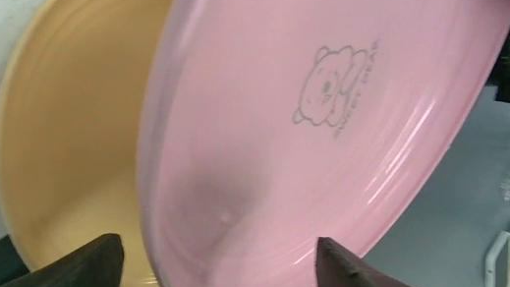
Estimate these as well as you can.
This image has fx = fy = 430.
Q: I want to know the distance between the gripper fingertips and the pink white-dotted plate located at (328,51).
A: 7.9cm.
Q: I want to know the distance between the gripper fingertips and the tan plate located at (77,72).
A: 10.5cm.
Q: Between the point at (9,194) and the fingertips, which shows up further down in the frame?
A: The fingertips.
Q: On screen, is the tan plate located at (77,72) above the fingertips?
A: Yes.
